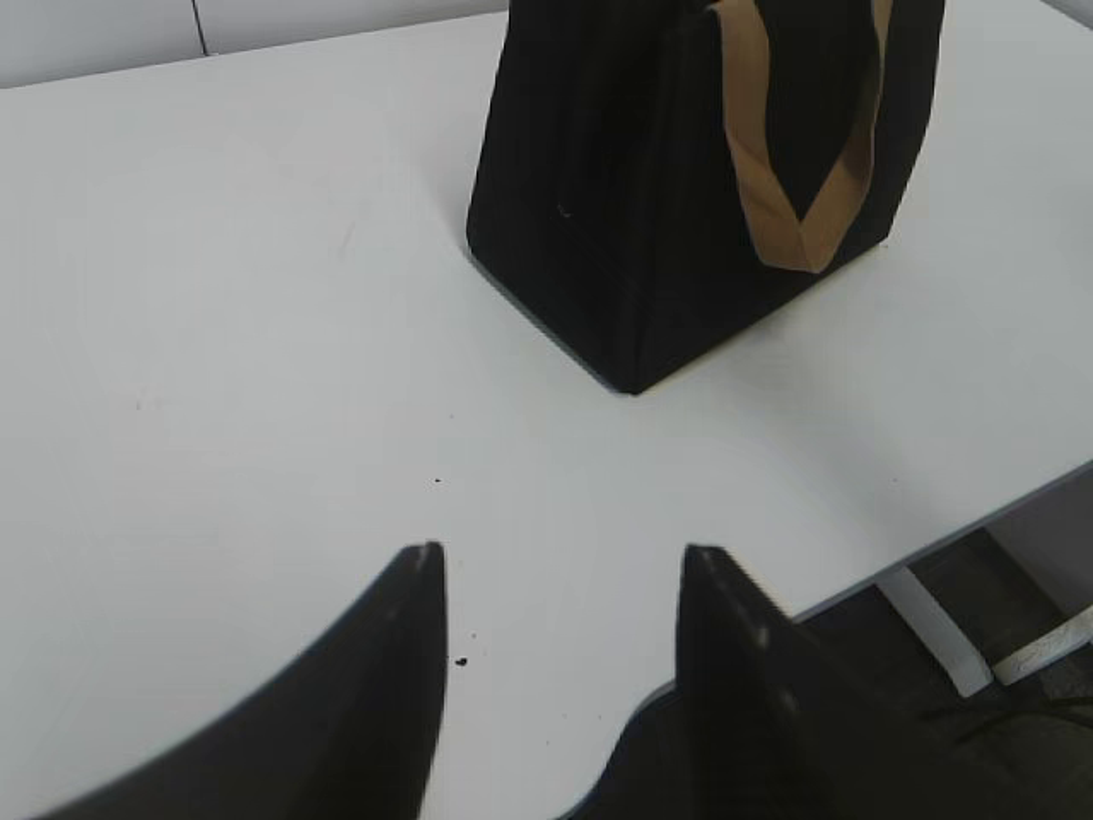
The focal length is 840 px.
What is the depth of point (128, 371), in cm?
42.9
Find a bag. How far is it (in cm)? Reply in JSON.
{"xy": [692, 158], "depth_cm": 38.0}
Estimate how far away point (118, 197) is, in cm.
51.8
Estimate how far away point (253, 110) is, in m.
0.594
